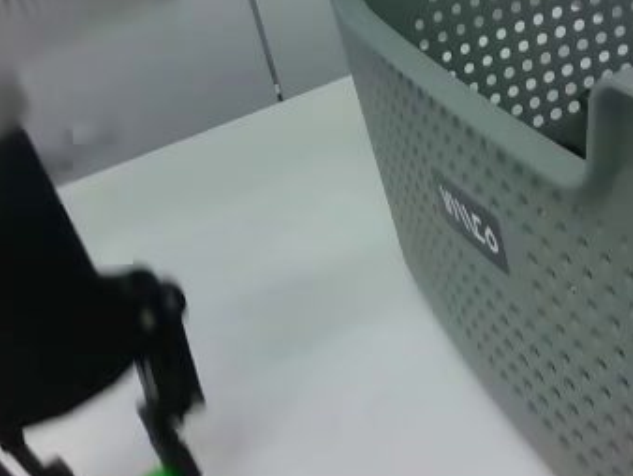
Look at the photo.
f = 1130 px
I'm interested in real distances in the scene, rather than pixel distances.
From pixel (115, 319) to pixel (323, 437) it is 12.6cm.
The depth of pixel (233, 94) is 85.6cm.
Of pixel (115, 319) and pixel (476, 0), the shallower in depth is pixel (115, 319).
